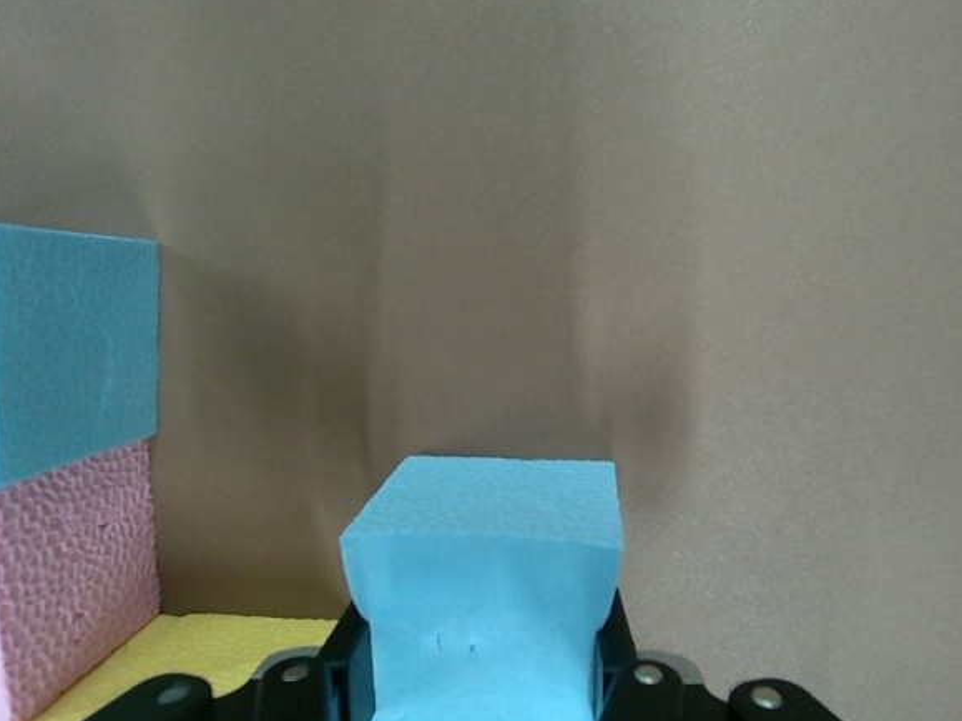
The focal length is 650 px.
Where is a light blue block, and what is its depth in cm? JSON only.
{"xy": [75, 296], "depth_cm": 15.9}
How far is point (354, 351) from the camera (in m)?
0.19
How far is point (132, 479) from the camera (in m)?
0.19
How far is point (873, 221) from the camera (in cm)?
16.6
